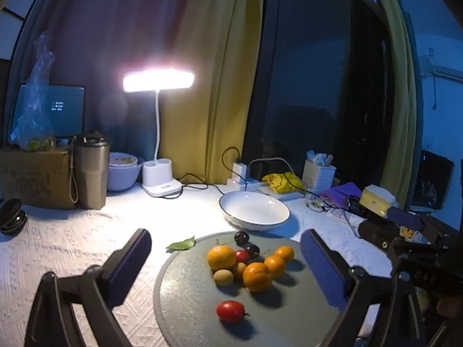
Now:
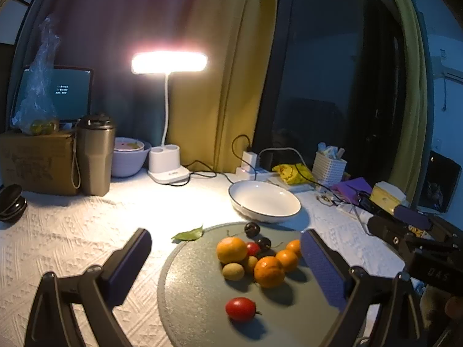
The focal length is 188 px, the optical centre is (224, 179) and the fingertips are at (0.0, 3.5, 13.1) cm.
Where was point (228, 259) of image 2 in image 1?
[218, 266]
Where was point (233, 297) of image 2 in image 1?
[223, 300]
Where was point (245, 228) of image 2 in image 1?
[235, 236]
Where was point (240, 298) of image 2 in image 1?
[229, 301]
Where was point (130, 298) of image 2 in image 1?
[128, 304]
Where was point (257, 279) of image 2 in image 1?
[246, 284]
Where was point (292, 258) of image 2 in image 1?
[279, 263]
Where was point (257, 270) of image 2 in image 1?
[245, 275]
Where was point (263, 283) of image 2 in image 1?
[251, 287]
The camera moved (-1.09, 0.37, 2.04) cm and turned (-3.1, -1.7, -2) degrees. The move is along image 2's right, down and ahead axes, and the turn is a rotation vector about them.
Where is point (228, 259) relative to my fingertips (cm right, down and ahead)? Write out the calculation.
Match in image 1: (218, 266)
Lens distortion: small
With the camera's turn undone = (218, 266) rotated by (3.1, 1.7, 2) degrees = (221, 254)
Shift in x = 221 - 228 = -7 px, too small to triangulate
Depth by eye: about 23.9 cm
Right of the camera: about 0.5 cm
Down from the camera: about 10.8 cm
From the fingertips = (right, down, depth) - fingertips = (0.5, 10.8, 23.9) - (0.0, 3.5, 13.1) = (0.5, 7.3, 10.8) cm
Between the fingers? no
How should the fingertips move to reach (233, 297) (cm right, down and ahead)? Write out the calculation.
Match in image 1: (223, 300)
Lens distortion: too large to triangulate
Depth by eye: about 20.3 cm
Right of the camera: about 1.2 cm
Down from the camera: about 14.8 cm
From the fingertips = (right, down, depth) - fingertips = (1.2, 14.8, 20.3) - (0.0, 3.5, 13.1) = (1.2, 11.3, 7.2) cm
Between the fingers? no
